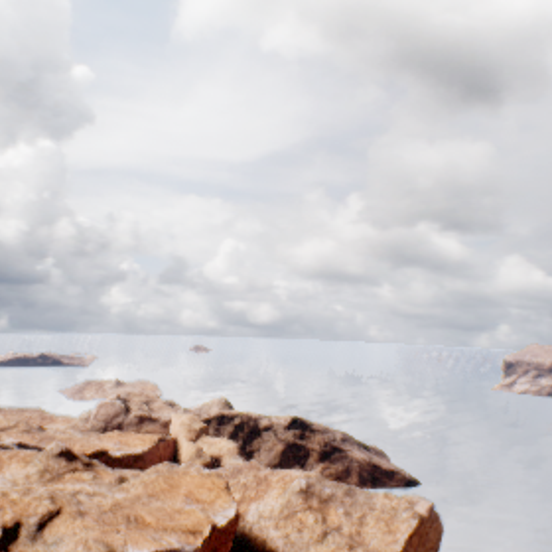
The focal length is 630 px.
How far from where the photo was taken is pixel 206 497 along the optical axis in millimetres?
55343

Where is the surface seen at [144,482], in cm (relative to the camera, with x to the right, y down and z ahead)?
(-1242, 1906, 5751)

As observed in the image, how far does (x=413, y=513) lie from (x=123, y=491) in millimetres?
29472

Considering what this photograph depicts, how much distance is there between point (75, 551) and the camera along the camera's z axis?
132ft

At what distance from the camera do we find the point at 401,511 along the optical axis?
224ft

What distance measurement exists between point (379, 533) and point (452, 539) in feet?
71.4

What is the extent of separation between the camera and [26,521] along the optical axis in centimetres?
4569

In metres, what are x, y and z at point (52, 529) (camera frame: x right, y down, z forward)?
(-16.69, 18.73, 45.53)

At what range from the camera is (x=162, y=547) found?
1674 inches

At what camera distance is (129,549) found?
41.2 m

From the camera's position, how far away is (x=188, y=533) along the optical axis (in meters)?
47.9

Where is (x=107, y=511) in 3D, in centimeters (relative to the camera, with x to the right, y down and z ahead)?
(-1403, 1929, 5079)

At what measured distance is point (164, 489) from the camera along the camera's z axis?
55773 mm

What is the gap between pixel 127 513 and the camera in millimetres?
51202
